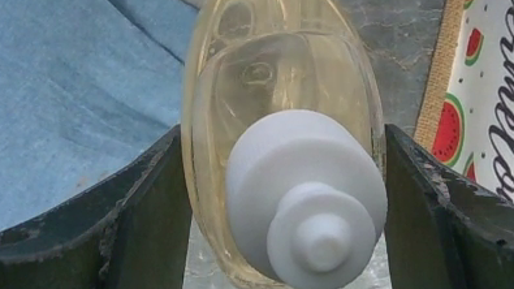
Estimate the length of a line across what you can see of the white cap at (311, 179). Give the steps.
Real size ≈ 3.6 cm
Edges: (268, 277), (337, 122)
Size in the image = √((337 - 268)² + (277 - 122)²) = 170 px
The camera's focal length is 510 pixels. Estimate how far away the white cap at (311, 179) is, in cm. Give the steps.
Depth = focal length × real size / size in the image = 510 × 3.6 / 170 = 10.8 cm
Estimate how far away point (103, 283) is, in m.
0.07
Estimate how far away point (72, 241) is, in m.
0.07
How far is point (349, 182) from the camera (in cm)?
10.6
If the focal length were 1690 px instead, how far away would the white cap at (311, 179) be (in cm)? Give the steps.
Depth = focal length × real size / size in the image = 1690 × 3.6 / 170 = 35.8 cm
